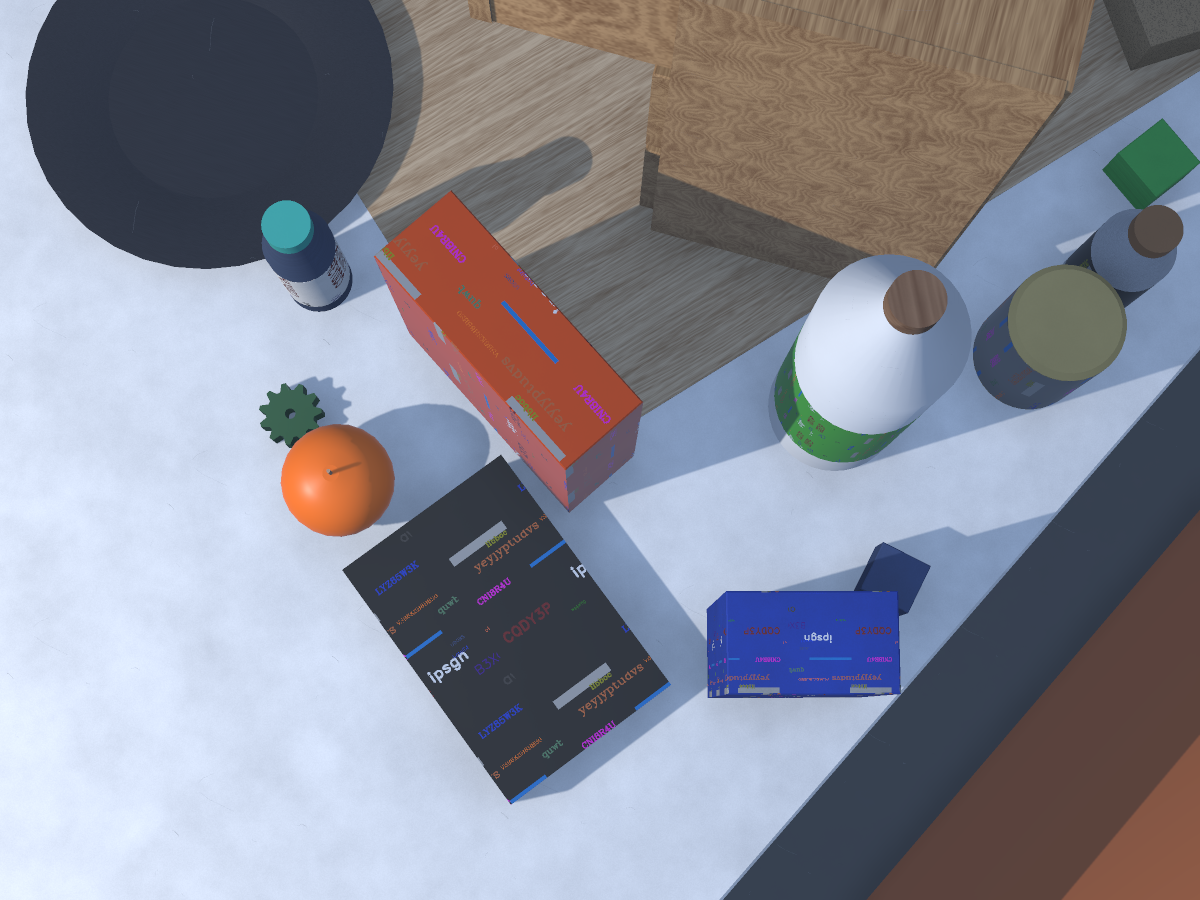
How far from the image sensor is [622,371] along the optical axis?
3.934ft

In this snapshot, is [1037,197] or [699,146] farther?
[1037,197]

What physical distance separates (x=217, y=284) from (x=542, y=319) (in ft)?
1.036

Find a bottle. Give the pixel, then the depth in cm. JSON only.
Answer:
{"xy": [1132, 249], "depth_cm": 108.7}

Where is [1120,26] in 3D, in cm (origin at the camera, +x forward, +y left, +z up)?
(122.6, -36.0, 29.3)

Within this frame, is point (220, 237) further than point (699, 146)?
Yes

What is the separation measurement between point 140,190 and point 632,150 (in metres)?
0.338

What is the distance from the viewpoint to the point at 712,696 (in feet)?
3.682

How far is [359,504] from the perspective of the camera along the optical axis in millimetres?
1126

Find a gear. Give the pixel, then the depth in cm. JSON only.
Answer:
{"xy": [285, 408], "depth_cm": 117.9}

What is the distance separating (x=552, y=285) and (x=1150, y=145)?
412 mm

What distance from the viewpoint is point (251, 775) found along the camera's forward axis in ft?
3.801

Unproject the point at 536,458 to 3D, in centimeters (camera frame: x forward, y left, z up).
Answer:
(108.3, 3.9, -0.5)

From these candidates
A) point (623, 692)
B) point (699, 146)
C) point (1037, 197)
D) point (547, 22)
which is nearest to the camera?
point (547, 22)

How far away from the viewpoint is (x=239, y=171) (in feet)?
3.983

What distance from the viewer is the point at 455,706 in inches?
44.74

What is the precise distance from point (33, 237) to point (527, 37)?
1.203ft

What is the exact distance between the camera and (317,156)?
47.70 inches

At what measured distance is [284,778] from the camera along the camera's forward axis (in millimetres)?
1158
